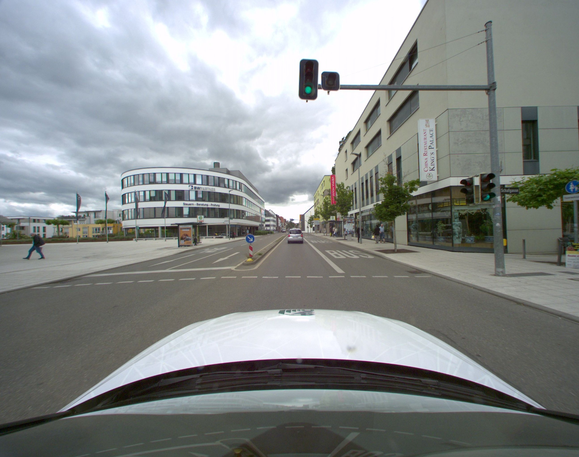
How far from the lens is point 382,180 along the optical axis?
510 inches

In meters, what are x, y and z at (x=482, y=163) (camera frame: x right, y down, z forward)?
(10.28, -3.45, 11.80)

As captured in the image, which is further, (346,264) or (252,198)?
(252,198)

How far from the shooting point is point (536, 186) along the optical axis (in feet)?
26.4

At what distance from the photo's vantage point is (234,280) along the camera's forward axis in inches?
258

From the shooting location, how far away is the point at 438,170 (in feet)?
41.8

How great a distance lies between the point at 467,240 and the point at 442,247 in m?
1.27

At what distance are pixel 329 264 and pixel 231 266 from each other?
4.10m

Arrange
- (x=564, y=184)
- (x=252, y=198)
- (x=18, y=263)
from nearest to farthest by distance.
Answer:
1. (x=564, y=184)
2. (x=18, y=263)
3. (x=252, y=198)

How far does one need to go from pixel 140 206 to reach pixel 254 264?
160 ft

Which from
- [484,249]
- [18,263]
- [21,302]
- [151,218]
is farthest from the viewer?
[151,218]

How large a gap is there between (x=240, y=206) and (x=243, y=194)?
13.2ft

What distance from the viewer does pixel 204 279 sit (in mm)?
6837

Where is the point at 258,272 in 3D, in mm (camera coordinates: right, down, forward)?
(-1219, 1565, 7536)

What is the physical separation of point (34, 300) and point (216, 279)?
4.33 m

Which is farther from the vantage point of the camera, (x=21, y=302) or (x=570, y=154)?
(x=570, y=154)

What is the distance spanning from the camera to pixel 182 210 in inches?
1856

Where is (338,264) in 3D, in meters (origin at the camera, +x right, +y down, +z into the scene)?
(1.92, 1.56, 9.20)

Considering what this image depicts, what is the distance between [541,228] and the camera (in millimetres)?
11798

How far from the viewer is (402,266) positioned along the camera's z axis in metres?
8.59

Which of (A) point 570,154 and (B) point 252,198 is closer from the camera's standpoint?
(A) point 570,154

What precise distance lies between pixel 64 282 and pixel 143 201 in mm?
45591

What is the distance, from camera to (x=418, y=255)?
10973mm
